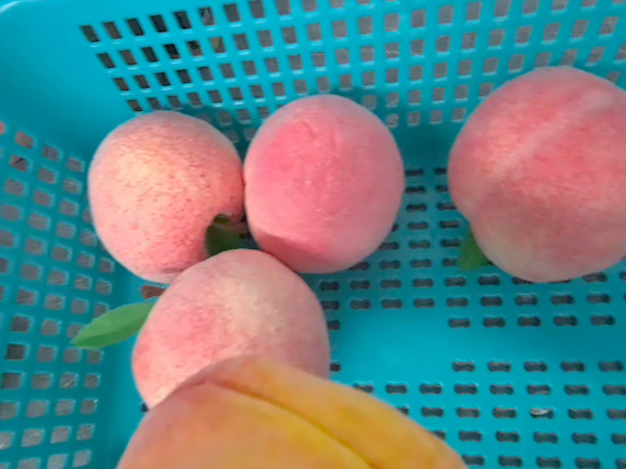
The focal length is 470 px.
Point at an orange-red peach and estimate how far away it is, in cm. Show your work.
Position in the image: (166, 167)
Edge pixels: (107, 249), (217, 130)
Apparent size = √((217 − 107)² + (249 − 130)²) = 162 px
Actual size ≈ 6.8 cm
Depth = focal length × actual size ÷ apparent size = 470 × 6.8 ÷ 162 = 19.7 cm
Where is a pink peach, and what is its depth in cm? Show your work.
Position in the image: (239, 306)
Edge pixels: (138, 337), (320, 306)
Apparent size = √((320 − 138)² + (337 − 306)²) = 185 px
Actual size ≈ 6.7 cm
Depth = focal length × actual size ÷ apparent size = 470 × 6.7 ÷ 185 = 17.0 cm
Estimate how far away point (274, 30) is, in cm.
19.5
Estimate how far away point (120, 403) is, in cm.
23.5
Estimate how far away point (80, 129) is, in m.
0.231
